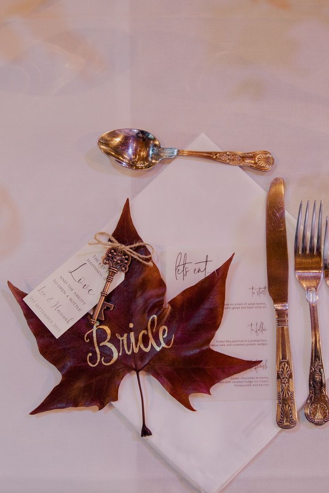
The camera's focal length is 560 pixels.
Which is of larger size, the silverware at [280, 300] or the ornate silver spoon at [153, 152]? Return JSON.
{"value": "silverware"}
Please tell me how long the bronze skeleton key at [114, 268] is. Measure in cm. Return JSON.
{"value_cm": 7.3}
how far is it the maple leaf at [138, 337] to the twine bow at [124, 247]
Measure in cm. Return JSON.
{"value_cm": 8.4}
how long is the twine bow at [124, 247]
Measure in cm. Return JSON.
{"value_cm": 5.7}
